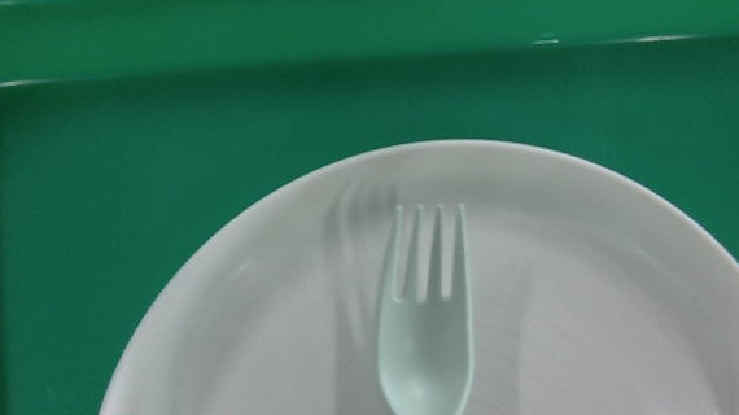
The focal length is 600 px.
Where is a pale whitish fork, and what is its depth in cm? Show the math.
Location: (425, 328)
Edges: (377, 355), (472, 355)
Size in pixels = 472 - 377 = 95 px
Actual size ≈ 2.6 cm
Depth = focal length * actual size / size in pixels = 600 * 2.6 / 95 = 16.4 cm
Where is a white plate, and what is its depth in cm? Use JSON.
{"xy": [635, 383], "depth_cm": 17.0}
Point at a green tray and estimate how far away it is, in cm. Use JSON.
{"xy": [157, 82], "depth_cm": 17.5}
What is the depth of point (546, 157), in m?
0.159
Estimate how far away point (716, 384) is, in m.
0.169
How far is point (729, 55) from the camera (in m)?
0.182
